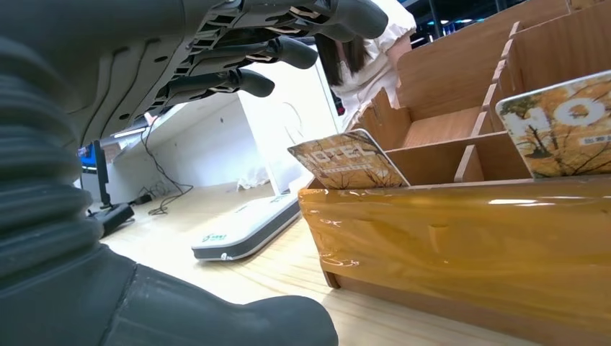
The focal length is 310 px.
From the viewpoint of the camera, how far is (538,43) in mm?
184

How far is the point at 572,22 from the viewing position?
0.17 meters
